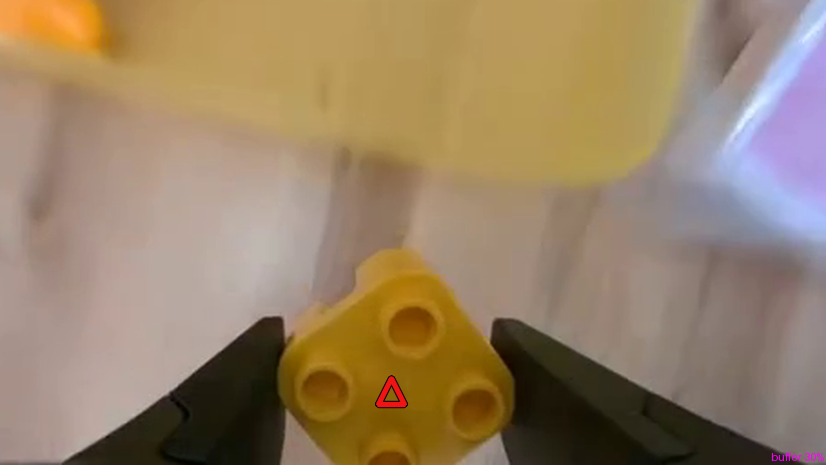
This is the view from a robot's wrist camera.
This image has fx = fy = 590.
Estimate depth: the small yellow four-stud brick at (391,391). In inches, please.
3.5 inches.
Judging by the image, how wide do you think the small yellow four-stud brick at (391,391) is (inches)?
1.2 inches.
